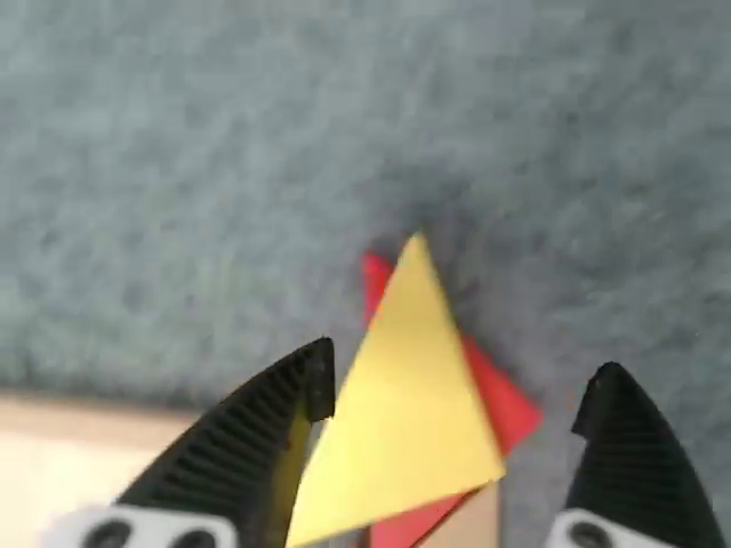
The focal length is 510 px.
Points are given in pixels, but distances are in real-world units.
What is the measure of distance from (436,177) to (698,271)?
79 mm

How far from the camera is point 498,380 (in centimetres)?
14.6

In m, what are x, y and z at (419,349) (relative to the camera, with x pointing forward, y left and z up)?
(0.141, -0.012, -0.021)

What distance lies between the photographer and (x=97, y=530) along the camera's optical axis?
72 millimetres

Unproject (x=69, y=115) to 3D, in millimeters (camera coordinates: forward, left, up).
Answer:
(151, 90, 47)

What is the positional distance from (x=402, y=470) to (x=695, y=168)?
11.8 cm

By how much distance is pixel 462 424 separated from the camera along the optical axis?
0.14 metres

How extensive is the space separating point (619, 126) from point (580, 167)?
15 millimetres

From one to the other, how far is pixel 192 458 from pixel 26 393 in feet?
0.36

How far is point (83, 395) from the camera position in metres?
0.16

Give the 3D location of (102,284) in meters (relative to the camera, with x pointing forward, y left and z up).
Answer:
(0.157, 0.083, -0.003)

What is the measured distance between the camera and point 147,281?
0.16 metres

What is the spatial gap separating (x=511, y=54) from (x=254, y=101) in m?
0.07

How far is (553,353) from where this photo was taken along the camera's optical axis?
151mm

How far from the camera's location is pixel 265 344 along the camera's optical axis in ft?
0.51

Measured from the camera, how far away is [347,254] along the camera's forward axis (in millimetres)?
151

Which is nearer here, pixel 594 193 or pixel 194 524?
pixel 194 524

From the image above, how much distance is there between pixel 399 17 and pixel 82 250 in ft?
0.38

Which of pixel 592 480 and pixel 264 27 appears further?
pixel 264 27

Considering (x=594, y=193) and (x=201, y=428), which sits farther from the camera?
(x=594, y=193)

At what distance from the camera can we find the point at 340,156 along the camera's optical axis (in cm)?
14.8
